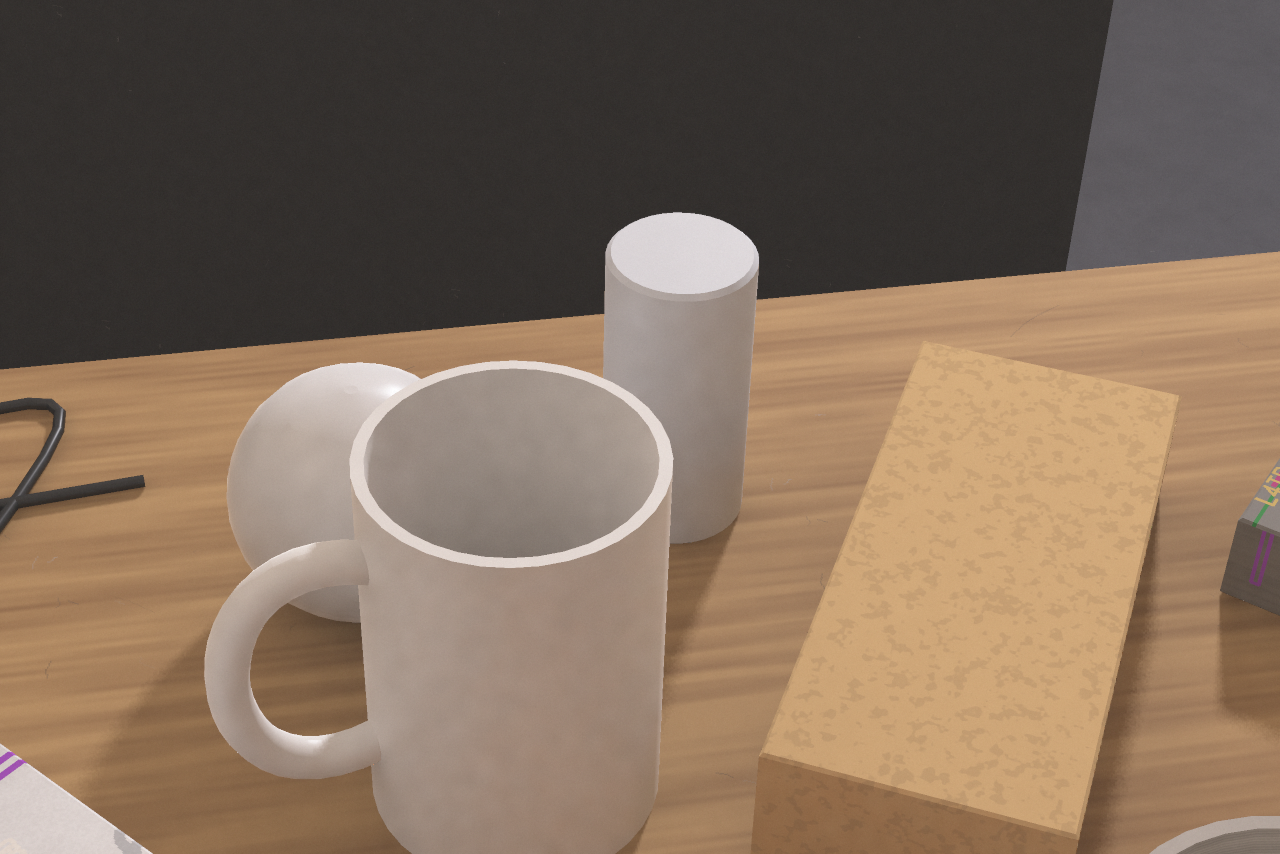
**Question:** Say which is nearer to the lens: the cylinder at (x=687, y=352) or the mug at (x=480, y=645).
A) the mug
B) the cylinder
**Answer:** A

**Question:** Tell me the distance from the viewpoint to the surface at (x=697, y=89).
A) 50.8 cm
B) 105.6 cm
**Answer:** B

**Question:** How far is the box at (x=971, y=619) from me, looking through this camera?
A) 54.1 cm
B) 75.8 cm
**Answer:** A

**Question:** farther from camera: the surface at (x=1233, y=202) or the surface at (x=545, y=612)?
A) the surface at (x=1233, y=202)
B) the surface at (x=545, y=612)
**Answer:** A

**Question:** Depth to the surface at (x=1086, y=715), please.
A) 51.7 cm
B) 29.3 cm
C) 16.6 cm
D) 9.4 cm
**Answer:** A

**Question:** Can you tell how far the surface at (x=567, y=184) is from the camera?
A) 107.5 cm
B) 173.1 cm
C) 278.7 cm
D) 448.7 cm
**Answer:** A

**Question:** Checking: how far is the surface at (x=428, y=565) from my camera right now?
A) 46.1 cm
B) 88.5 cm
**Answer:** A

